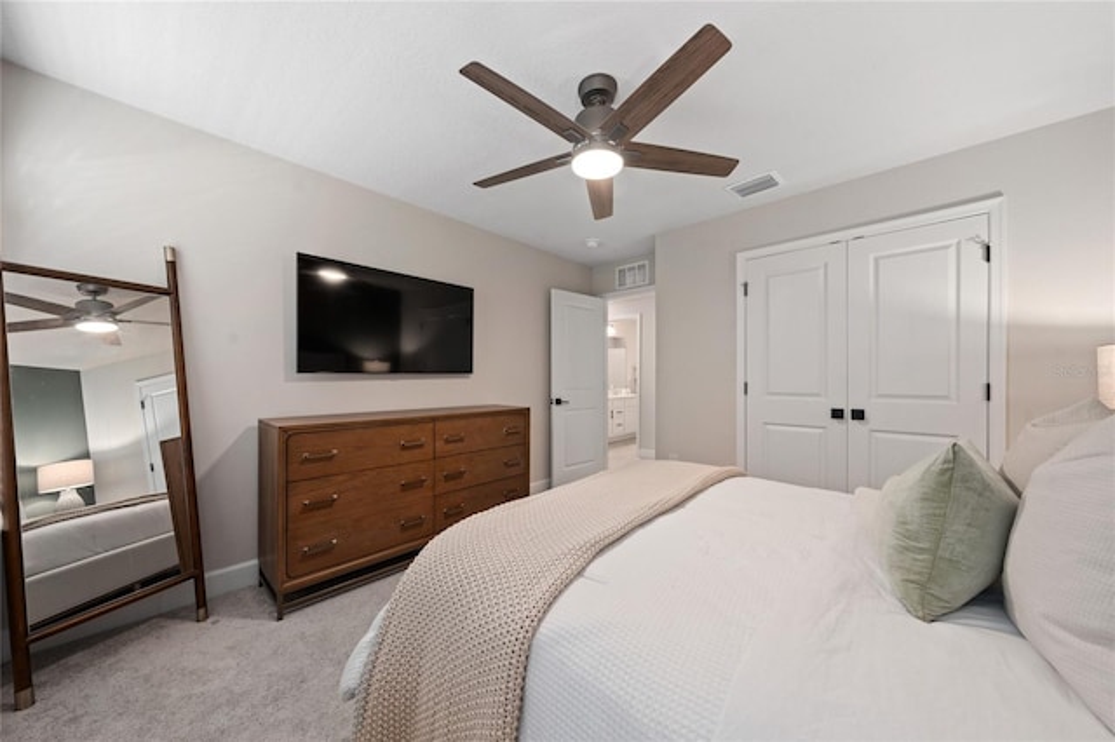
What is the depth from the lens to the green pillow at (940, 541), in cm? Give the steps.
Opposite edges: (887, 580), (1016, 493)
True span across the line of sight: about 32.6 cm
Span in the image = sqrt((1016 - 887)^2 + (580 - 493)^2) = 156 px
Focal length: about 430 px
Distance = focal length * true span / span in the image = 430 * 32.6 / 156 = 89.9 cm
